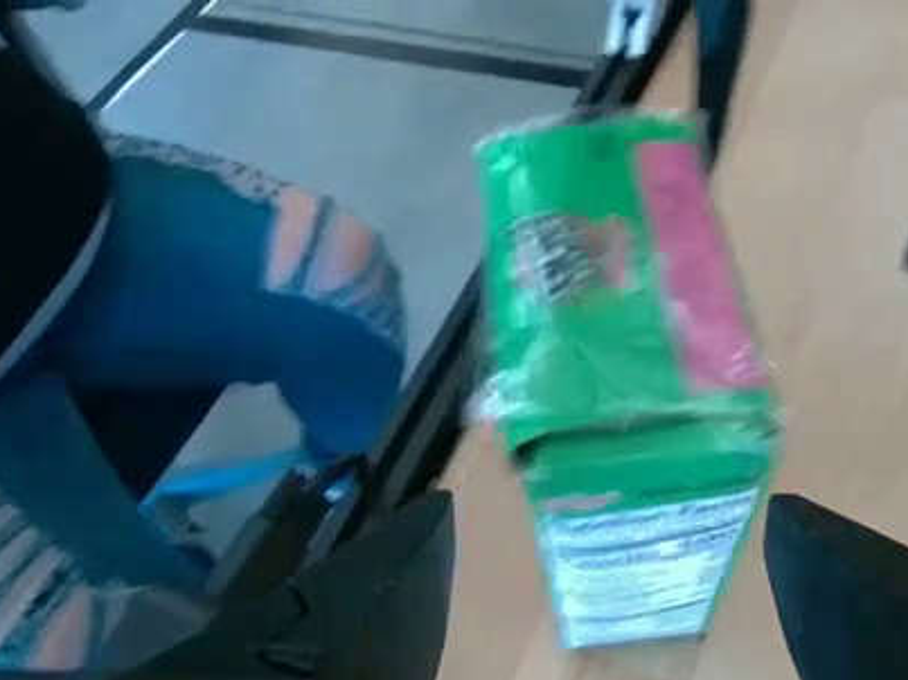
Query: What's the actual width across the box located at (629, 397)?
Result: Around 4.4 cm across.
